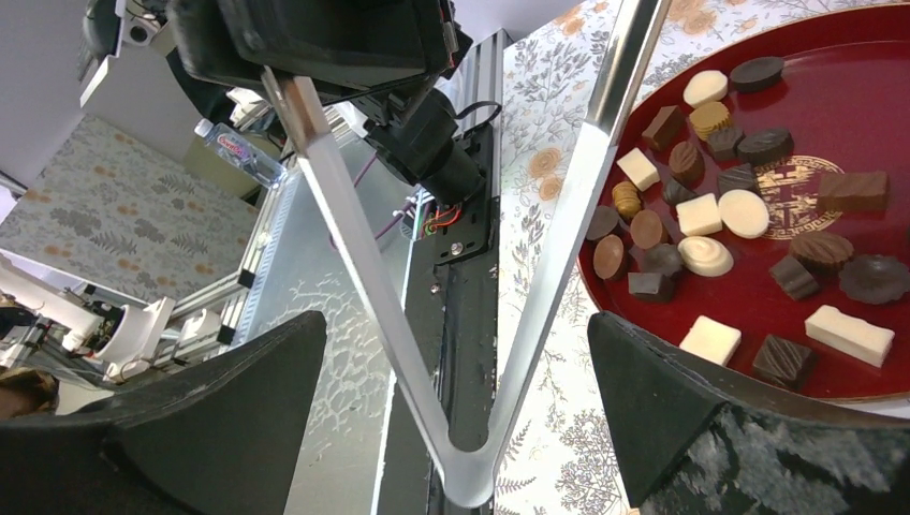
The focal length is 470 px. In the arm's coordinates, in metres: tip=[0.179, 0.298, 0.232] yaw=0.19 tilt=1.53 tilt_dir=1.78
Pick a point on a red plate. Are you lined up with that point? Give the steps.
Red plate: pixel (838, 101)
Going straight down, the gripper lands at: (456, 319)
Offset right in the image ≈ 0.186 m
Offset up in the image ≈ 0.219 m
Image right, in the arm's axes = (cos(yaw), sin(yaw)) = (cos(0.19), sin(0.19)) = (0.982, 0.189)
Image up, in the arm's axes = (-sin(yaw), cos(yaw)) = (-0.189, 0.982)
Move = offset right × image right + offset up × image up = 0.186 × (0.982, 0.189) + 0.219 × (-0.189, 0.982) = (0.141, 0.250) m
New position = tip + move = (0.179, 0.298) + (0.141, 0.250) = (0.320, 0.548) m
Length of the move = √(0.141² + 0.250²) = 0.287 m
Lined up (within 0.02 m)? 0.287 ≥ 0.02, so no
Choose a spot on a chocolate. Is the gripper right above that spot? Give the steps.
Chocolate: pixel (874, 274)
Going straight down, the gripper lands at: (456, 319)
Offset right in the image ≈ 0.142 m
Offset up in the image ≈ 0.075 m
Image right, in the arm's axes = (cos(yaw), sin(yaw)) = (cos(0.19), sin(0.19)) = (0.982, 0.189)
Image up, in the arm's axes = (-sin(yaw), cos(yaw)) = (-0.189, 0.982)
Move = offset right × image right + offset up × image up = 0.142 × (0.982, 0.189) + 0.075 × (-0.189, 0.982) = (0.125, 0.100) m
New position = tip + move = (0.179, 0.298) + (0.125, 0.100) = (0.304, 0.398) m
Length of the move = √(0.125² + 0.100²) = 0.160 m
Lined up (within 0.02 m)? 0.160 ≥ 0.02, so no
